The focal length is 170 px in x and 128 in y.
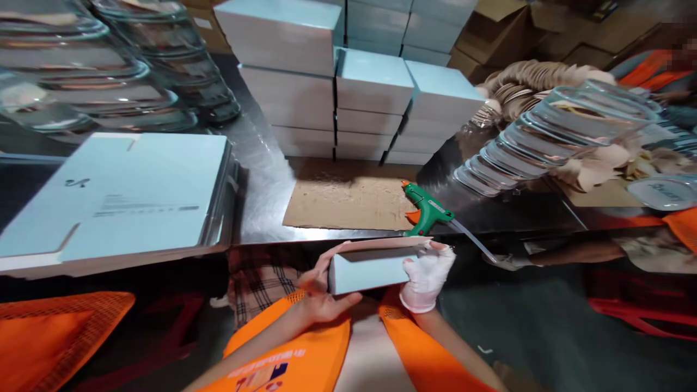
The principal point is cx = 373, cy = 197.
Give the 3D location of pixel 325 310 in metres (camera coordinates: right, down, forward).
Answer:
(-0.068, 0.211, 0.243)

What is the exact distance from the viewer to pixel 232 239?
0.359 meters

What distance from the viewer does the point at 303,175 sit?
46.5 centimetres

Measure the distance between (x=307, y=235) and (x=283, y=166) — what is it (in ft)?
0.878

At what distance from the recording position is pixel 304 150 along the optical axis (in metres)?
0.472

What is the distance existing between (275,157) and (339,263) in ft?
1.461

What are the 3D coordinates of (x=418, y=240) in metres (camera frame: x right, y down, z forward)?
(0.075, 0.097, 0.292)

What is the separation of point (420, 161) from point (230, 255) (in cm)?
63.9

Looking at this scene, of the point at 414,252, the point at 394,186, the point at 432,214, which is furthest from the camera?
the point at 394,186

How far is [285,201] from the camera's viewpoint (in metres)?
0.416

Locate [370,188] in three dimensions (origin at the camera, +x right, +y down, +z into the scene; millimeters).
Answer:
(-9, -33, 480)

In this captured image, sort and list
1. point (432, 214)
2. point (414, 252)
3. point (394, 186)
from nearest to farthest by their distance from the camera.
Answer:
point (414, 252), point (432, 214), point (394, 186)

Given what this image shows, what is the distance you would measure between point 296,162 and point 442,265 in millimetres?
490

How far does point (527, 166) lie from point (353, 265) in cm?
49.4

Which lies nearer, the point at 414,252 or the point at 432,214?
the point at 414,252

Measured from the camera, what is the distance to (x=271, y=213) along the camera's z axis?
1.311ft

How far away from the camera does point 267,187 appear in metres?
0.434

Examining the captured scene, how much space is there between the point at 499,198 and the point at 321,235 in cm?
55.1

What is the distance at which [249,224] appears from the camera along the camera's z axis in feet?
1.245

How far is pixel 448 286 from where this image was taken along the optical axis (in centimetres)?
119.1

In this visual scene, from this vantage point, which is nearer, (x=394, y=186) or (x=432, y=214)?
(x=432, y=214)

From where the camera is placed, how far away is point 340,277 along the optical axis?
9.26 inches
